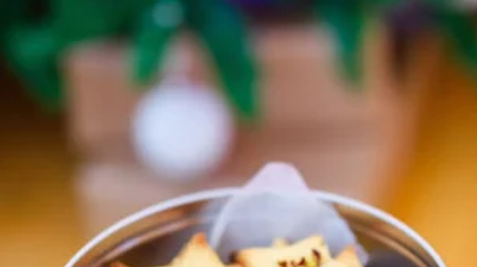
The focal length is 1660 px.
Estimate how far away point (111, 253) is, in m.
0.81
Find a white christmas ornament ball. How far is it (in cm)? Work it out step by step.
Pixel: (182, 130)
Edges: (131, 131), (232, 130)
Span in pixels = √((232 - 131)² + (131 - 130)²) = 101 px
True span ≈ 8.5 cm
Depth = focal length × true span / span in pixels = 1660 × 8.5 / 101 = 139.7 cm
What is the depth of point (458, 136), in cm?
168.1
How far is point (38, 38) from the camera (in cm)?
134.2
